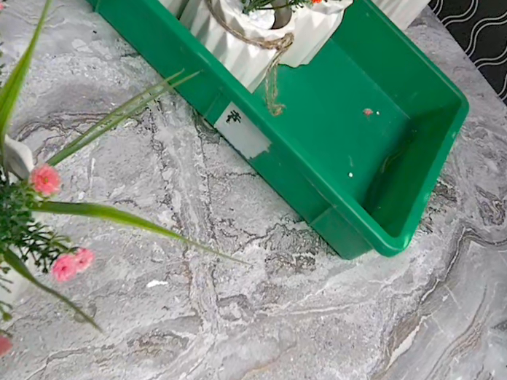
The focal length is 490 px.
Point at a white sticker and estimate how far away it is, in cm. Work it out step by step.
Position in the image: (234, 126)
Endpoints: (222, 114), (261, 153)
Size in pixels = √((261 − 222)² + (153 − 114)²) = 55 px
True size ≈ 4.5 cm
Depth = focal length × true size ÷ size in pixels = 490 × 4.5 ÷ 55 = 40.1 cm
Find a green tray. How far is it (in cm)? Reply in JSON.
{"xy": [351, 166], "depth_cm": 49.1}
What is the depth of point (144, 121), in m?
0.399
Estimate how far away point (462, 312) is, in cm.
46.7
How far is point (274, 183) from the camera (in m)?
0.418
